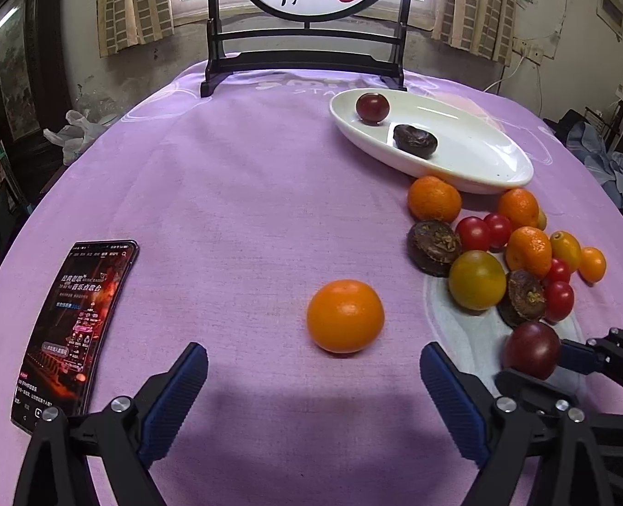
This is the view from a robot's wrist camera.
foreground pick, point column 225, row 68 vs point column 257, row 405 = point column 257, row 405
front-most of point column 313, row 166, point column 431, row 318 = point column 431, row 318
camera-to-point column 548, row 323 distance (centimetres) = 15
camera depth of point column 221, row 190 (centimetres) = 23
